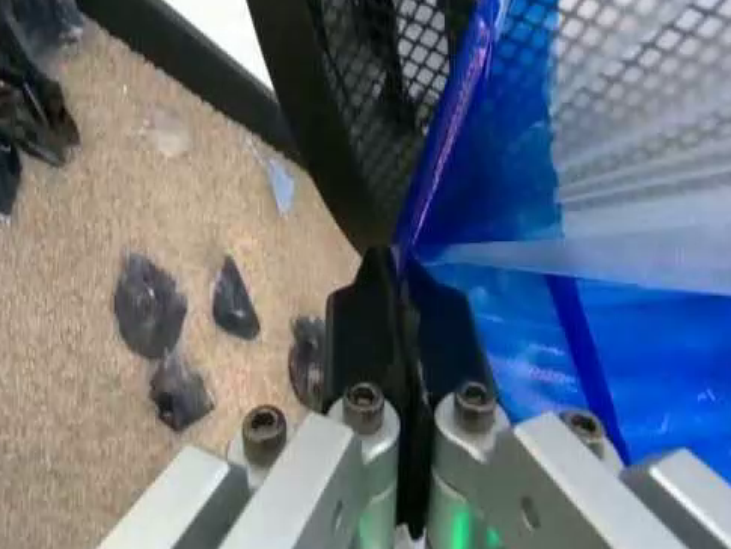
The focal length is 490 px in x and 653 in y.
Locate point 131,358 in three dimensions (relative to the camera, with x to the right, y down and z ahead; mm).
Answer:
(-170, 46, 348)

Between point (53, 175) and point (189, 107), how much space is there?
15.9 centimetres

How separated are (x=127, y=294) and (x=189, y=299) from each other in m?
0.056

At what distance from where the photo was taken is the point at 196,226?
17.25 inches

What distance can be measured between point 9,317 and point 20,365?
24mm

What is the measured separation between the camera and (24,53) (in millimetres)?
337

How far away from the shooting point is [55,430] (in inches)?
11.47

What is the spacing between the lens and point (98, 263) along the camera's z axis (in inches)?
13.72

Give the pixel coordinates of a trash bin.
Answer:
(379, 46)

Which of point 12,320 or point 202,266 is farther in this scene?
point 202,266

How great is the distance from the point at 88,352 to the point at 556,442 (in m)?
0.331

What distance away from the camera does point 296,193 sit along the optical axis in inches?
23.00

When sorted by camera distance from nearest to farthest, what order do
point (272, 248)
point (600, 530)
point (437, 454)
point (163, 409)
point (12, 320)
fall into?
point (600, 530)
point (437, 454)
point (12, 320)
point (163, 409)
point (272, 248)

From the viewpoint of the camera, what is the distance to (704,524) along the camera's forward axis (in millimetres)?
68

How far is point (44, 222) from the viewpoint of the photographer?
324 millimetres

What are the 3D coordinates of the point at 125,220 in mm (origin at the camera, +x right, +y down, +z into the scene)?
(-190, -32, 378)

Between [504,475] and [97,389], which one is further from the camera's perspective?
[97,389]

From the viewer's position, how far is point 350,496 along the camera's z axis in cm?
8.1
